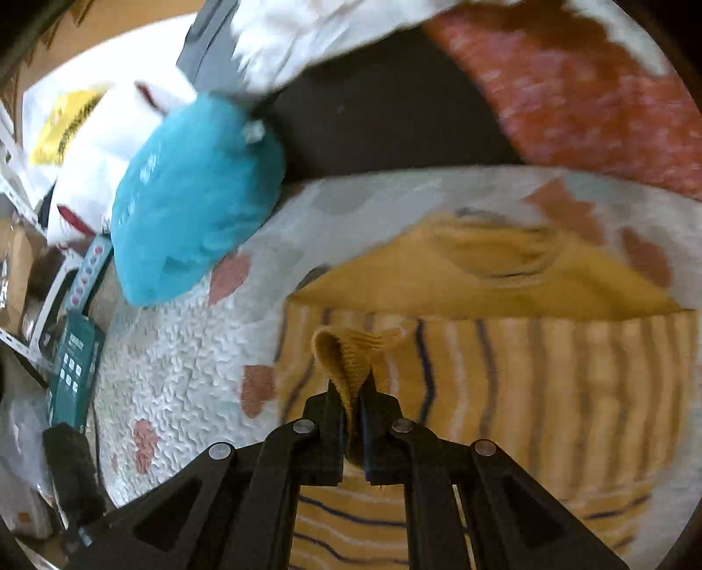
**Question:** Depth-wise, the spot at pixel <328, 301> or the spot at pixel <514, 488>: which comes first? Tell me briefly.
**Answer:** That's the spot at pixel <514, 488>.

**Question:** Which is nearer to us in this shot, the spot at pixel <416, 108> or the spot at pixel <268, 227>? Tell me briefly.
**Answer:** The nearer one is the spot at pixel <416, 108>.

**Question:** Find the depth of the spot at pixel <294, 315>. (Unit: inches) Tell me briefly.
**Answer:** About 10.4 inches.

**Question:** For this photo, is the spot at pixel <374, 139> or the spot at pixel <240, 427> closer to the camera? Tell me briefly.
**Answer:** The spot at pixel <240, 427> is in front.

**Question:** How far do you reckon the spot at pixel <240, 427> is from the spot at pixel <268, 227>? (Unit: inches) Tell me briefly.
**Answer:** Roughly 11.1 inches in a straight line.

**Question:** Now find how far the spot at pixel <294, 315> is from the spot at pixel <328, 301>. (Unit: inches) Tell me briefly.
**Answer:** Around 1.5 inches.

